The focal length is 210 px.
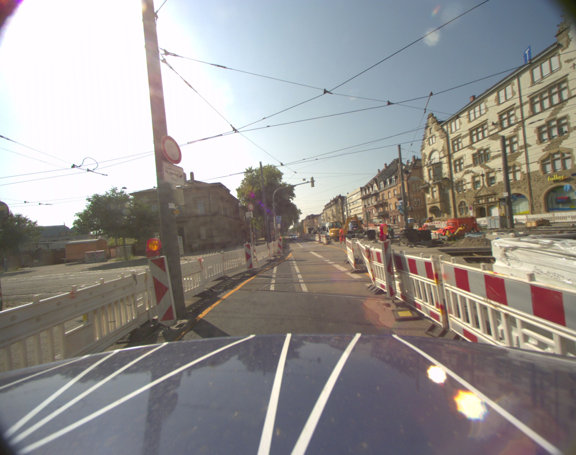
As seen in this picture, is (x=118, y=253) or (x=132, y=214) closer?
(x=132, y=214)

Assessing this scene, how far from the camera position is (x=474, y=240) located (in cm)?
1071

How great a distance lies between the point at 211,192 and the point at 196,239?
25.2ft

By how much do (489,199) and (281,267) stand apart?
36.6 metres

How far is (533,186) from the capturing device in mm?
24551

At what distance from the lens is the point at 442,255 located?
1047 cm

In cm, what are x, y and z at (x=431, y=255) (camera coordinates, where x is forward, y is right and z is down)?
(997, 704, 139)

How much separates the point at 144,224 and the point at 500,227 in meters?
40.5

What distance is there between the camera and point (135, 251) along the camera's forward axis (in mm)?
32185

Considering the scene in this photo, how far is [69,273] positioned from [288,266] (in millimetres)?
20938

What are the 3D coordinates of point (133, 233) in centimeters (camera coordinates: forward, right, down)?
(2633, -1974, 81)

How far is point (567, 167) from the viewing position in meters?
21.7

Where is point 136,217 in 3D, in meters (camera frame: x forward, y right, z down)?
(25.16, -18.49, -1.25)

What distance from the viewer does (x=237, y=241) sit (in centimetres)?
4216

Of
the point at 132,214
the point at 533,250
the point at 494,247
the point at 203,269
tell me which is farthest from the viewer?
the point at 132,214

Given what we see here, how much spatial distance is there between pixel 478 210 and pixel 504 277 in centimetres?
4121

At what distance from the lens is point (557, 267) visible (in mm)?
1660

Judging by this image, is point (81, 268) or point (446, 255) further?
point (81, 268)

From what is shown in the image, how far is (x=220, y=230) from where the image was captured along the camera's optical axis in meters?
32.1

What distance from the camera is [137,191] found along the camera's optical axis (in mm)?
32037

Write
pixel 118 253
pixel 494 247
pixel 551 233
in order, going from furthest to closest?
pixel 118 253 > pixel 551 233 > pixel 494 247

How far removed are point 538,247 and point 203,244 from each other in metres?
33.4

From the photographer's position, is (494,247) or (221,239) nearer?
(494,247)
